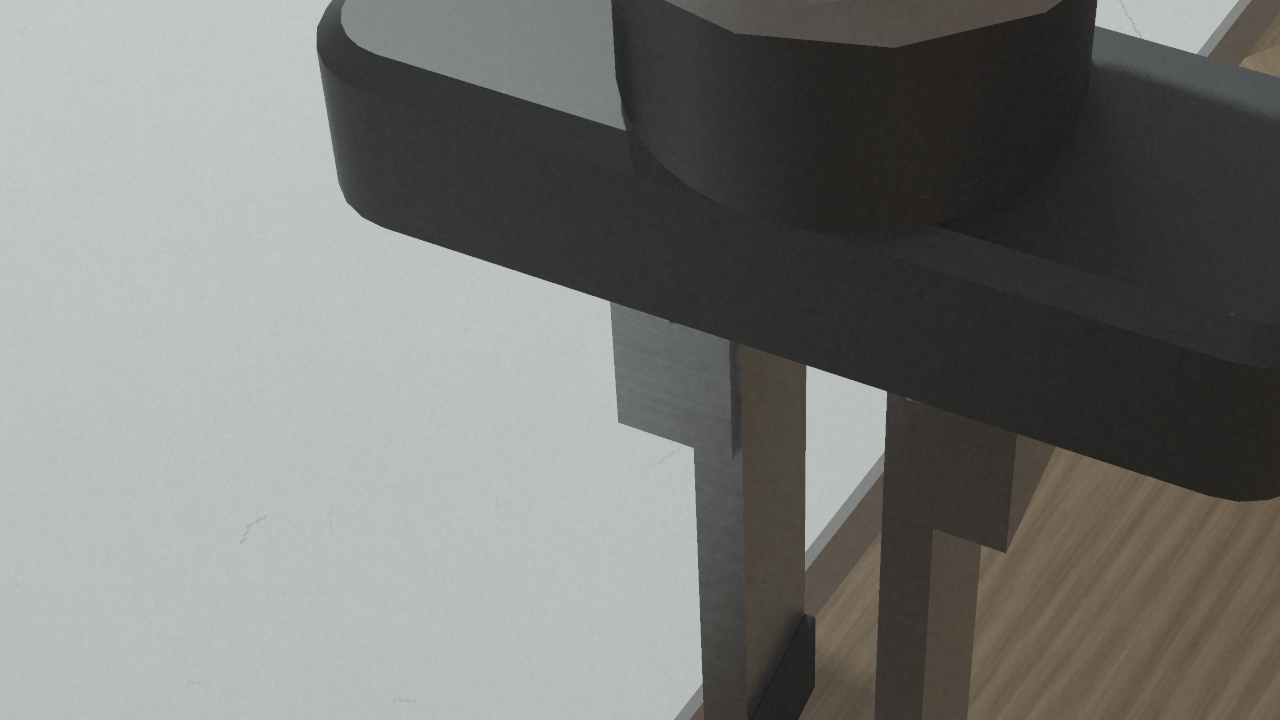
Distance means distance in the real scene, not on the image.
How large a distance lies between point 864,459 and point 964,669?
18.4 centimetres

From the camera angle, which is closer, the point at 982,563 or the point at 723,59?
the point at 723,59

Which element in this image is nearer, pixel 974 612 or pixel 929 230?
pixel 929 230

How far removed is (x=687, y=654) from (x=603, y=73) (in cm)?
26.4

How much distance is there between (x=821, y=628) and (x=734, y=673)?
1185 mm

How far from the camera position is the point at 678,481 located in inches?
26.02

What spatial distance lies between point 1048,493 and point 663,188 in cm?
136.7

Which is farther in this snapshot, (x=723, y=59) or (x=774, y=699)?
(x=774, y=699)

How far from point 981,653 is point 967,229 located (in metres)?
1.30

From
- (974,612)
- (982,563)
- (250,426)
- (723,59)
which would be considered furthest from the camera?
(982,563)

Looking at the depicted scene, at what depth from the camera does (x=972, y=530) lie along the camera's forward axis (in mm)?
421

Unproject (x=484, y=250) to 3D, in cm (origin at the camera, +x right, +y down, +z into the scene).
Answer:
(-2.0, -1.4, 40.4)

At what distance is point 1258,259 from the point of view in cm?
36.2

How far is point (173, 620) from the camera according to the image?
2.068 ft

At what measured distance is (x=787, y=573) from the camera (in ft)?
1.57

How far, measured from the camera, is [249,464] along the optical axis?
0.66 meters

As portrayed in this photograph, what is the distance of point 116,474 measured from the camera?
0.65 meters

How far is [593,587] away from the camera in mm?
641

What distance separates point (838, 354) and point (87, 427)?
31.0 cm

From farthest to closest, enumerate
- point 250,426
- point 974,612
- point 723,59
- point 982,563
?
1. point 982,563
2. point 250,426
3. point 974,612
4. point 723,59

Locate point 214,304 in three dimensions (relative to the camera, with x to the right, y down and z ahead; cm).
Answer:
(-9.4, -1.2, 68.7)

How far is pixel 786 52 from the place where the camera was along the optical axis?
1.123ft

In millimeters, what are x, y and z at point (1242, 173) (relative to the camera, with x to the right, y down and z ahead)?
(72, -22, 371)
